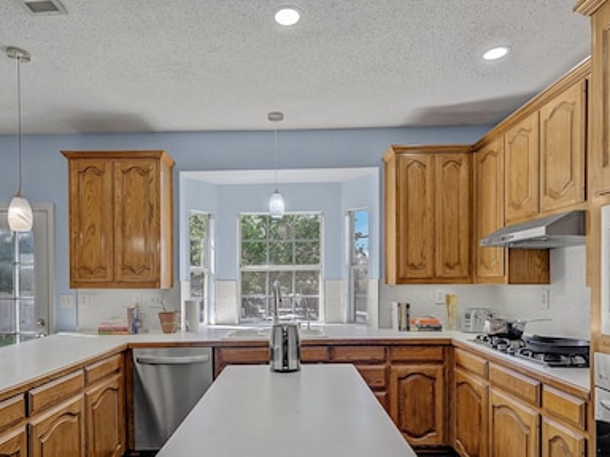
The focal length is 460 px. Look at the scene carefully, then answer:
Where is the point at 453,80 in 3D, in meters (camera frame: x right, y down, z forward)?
(0.96, -0.95, 3.20)

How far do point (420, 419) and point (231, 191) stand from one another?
2.88 metres

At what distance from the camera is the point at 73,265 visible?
3622mm

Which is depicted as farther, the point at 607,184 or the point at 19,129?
the point at 19,129

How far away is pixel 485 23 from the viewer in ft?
8.24

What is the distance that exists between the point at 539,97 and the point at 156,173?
8.83ft

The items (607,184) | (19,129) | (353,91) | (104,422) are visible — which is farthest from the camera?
(19,129)

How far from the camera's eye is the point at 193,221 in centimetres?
462

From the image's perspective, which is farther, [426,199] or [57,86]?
[426,199]

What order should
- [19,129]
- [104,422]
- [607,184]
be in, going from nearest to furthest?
[607,184], [104,422], [19,129]

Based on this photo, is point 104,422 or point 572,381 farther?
point 104,422

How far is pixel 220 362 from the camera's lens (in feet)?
10.9

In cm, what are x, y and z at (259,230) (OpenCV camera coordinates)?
(-48, 5, 488)

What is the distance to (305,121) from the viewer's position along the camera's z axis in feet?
12.9

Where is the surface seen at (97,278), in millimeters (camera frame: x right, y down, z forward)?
(-1674, 413, 3636)

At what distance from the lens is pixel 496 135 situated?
3422 mm

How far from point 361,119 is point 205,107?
1255mm

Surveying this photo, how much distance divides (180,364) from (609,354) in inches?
103

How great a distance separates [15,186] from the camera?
4058mm

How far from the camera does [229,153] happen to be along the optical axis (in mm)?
4133

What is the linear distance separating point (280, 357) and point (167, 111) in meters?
2.36

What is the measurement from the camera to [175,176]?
13.5ft

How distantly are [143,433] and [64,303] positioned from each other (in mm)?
1441
